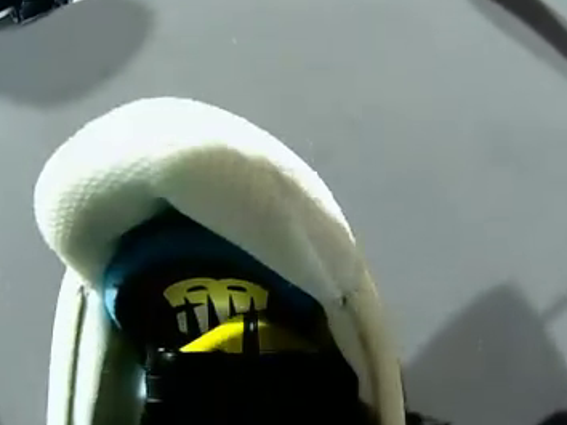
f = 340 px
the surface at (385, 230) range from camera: 158 mm.
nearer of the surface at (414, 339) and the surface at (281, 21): The surface at (414, 339).
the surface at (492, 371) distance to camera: 131 mm.
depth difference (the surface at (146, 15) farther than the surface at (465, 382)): 89 mm.
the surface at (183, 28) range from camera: 211 mm.
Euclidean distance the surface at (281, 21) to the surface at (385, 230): 160 mm.
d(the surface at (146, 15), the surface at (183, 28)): 44 mm.
